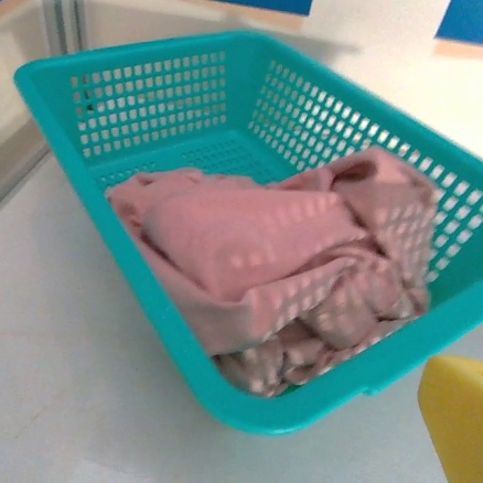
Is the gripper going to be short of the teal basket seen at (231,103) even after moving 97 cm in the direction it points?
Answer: No
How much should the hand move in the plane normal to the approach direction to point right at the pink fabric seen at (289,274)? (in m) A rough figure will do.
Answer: It's 0.05 m to the right and 0.06 m down.
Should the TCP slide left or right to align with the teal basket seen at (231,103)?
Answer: Right, judging by the image.
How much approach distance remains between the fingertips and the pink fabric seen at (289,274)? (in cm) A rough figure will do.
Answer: Approximately 14 cm.
